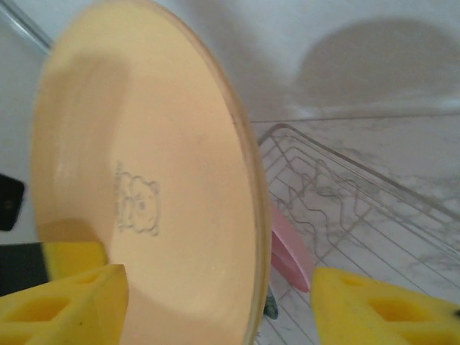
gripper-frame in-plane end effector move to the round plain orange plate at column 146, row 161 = Left: 0.040 m, then up: 0.007 m.
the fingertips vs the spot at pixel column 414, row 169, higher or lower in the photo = Lower.
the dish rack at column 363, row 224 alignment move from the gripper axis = Right: 0.229 m, then down: 0.211 m.
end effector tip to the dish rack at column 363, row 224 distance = 0.450 m.
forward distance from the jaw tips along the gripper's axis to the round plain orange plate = 0.076 m.
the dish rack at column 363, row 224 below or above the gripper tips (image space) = Above.
